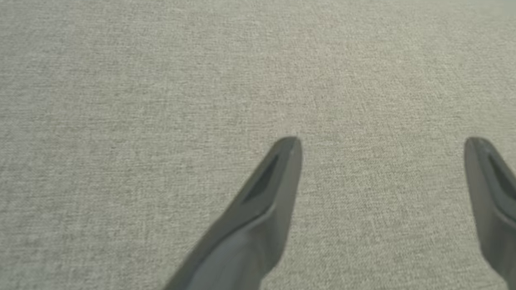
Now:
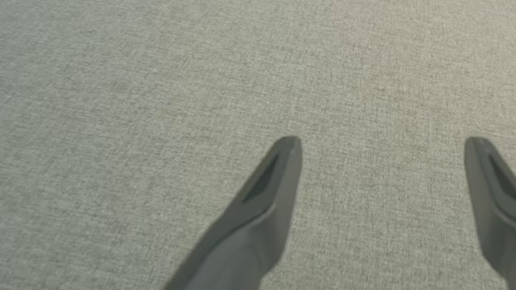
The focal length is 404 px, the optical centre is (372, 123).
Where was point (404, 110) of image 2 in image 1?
[70, 270]
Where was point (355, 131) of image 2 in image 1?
out of view
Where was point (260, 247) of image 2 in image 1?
on the gripper
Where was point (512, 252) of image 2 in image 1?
on the gripper
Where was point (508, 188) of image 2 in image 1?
on the gripper
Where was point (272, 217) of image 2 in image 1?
on the gripper
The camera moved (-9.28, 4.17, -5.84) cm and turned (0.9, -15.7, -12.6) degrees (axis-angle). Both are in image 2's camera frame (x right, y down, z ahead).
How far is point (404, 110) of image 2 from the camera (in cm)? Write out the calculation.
Match in image 1: (70, 270)
Lens distortion: too large to triangulate
Depth by eye ≈ 22.2 cm
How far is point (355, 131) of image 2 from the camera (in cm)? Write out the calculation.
Match in image 1: out of view, so can't triangulate
Depth by eye ≈ 20.5 cm
